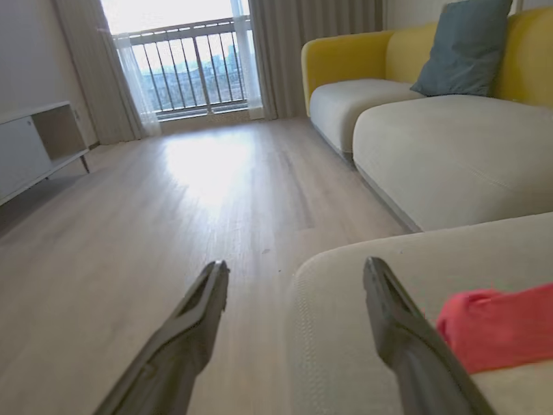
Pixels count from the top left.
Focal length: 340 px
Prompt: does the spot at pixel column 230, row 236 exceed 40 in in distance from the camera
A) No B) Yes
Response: B)

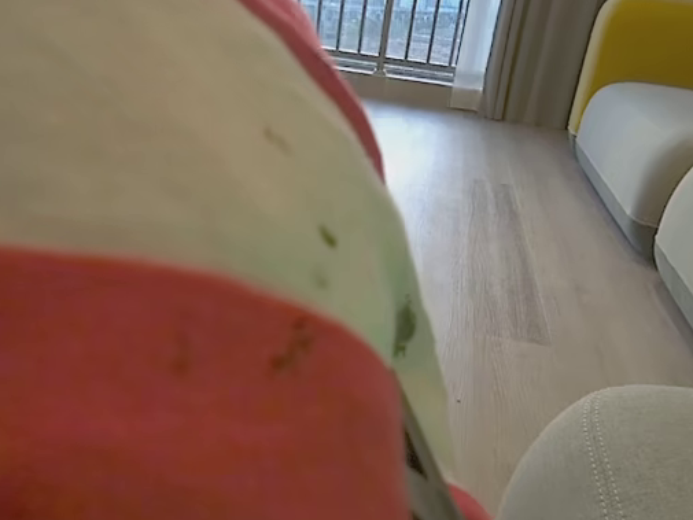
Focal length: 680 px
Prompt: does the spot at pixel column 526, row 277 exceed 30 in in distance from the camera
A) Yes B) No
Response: A)

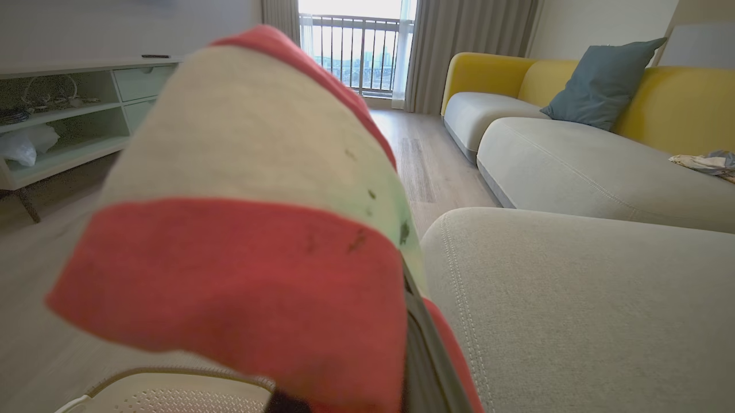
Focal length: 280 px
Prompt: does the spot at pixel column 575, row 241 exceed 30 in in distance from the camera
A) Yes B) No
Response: B)

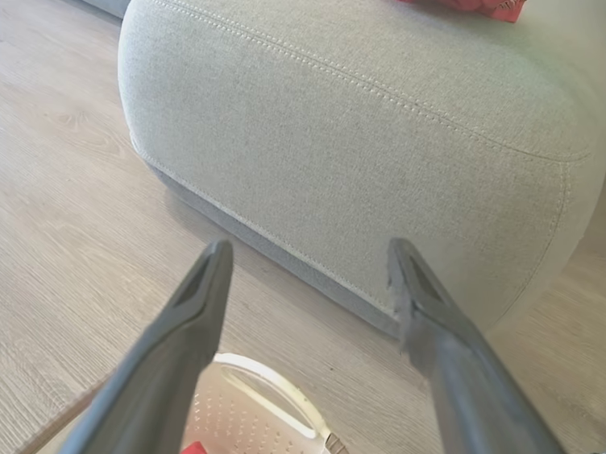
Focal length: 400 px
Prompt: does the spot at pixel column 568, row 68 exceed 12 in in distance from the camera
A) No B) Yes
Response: B)

